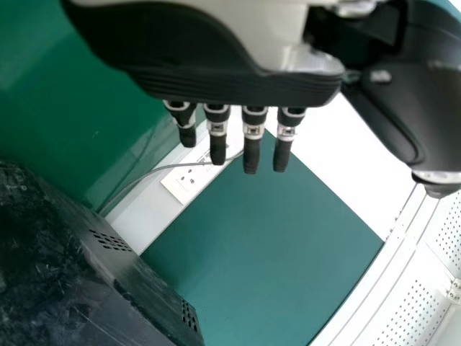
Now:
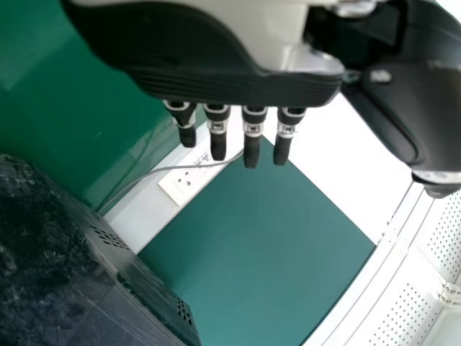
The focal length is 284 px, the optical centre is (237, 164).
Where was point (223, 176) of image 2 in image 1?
[227, 174]
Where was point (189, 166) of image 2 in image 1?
[192, 163]
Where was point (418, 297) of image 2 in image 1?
[427, 294]
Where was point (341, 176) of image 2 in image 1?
[349, 172]
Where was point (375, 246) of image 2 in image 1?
[384, 242]
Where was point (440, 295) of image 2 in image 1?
[448, 291]
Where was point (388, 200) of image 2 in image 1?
[396, 195]
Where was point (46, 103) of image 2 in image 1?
[37, 103]
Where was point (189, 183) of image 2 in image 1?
[192, 181]
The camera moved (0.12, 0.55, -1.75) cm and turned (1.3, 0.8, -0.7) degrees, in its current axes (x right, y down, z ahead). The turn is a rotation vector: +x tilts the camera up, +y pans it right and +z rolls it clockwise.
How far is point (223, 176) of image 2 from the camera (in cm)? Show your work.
Match in image 1: (227, 174)
Lens distortion: small
Corrected for the turn = (227, 174) rotated by (-1.3, -0.8, 0.7) degrees = (223, 180)
Parallax in y = 180 - 176 = 4 px, too small to triangulate
Depth by eye: about 59.0 cm
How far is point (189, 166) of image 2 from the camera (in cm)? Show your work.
Match in image 1: (192, 163)
Lens distortion: small
Corrected for the turn = (192, 163) rotated by (-1.3, -0.8, 0.7) degrees = (188, 169)
Parallax in y = 169 - 166 = 3 px, too small to triangulate
Depth by eye: about 56.6 cm
